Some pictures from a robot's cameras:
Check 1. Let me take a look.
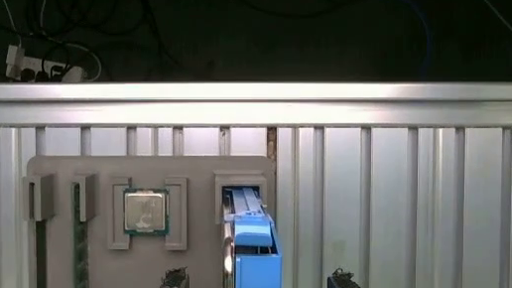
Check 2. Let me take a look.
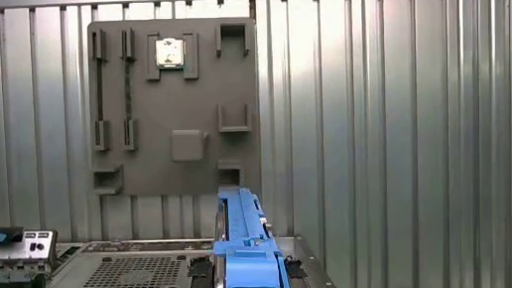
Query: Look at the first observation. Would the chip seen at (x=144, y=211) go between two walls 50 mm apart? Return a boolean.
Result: true
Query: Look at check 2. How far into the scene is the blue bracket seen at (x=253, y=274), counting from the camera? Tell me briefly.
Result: The blue bracket seen at (x=253, y=274) lies at roughly 125 mm from the camera.
